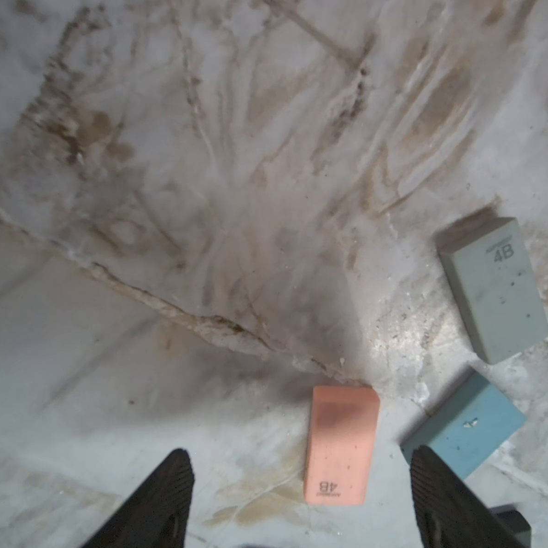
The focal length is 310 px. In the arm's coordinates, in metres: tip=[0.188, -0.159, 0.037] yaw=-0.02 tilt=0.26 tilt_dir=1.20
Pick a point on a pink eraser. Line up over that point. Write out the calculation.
Pink eraser: pixel (341, 445)
Where the gripper would land: (295, 404)
Offset right in the image: about 0.016 m
Offset up in the image: about -0.012 m
Image right, in the arm's axes = (cos(yaw), sin(yaw)) = (cos(-0.02), sin(-0.02)) = (1.000, -0.020)
Image up, in the arm's axes = (-sin(yaw), cos(yaw)) = (0.020, 1.000)
Move = offset right * image right + offset up * image up = 0.016 * (1.000, -0.020) + (-0.012) * (0.020, 1.000) = (0.016, -0.012) m
Goal = tip + move = (0.188, -0.159) + (0.016, -0.012) = (0.204, -0.171) m
Length of the move = sqrt(0.016^2 + (-0.012)^2) = 0.02000 m
Lined up before the move (within 0.02 m)? 0.02000 >= 0.02, so no
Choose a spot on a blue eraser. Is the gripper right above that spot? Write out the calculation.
Blue eraser: pixel (463, 430)
Where the gripper would land: (295, 404)
Offset right in the image: about 0.064 m
Offset up in the image: about -0.008 m
Image right, in the arm's axes = (cos(yaw), sin(yaw)) = (cos(-0.02), sin(-0.02)) = (1.000, -0.020)
Image up, in the arm's axes = (-sin(yaw), cos(yaw)) = (0.020, 1.000)
Move = offset right * image right + offset up * image up = 0.064 * (1.000, -0.020) + (-0.008) * (0.020, 1.000) = (0.064, -0.009) m
Goal = tip + move = (0.188, -0.159) + (0.064, -0.009) = (0.252, -0.168) m
Length of the move = sqrt(0.064^2 + (-0.009)^2) = 0.065 m
Lined up (within 0.02 m)? 0.065 >= 0.02, so no
